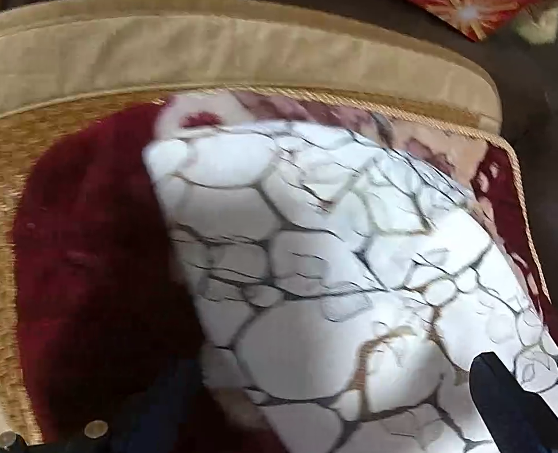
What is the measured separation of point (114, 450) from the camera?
6.1 cm

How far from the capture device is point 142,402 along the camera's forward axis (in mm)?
76

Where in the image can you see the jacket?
(334,277)

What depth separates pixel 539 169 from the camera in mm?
386

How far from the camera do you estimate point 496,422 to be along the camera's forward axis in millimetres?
75

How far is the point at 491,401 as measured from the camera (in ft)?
0.263

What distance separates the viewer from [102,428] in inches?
2.58
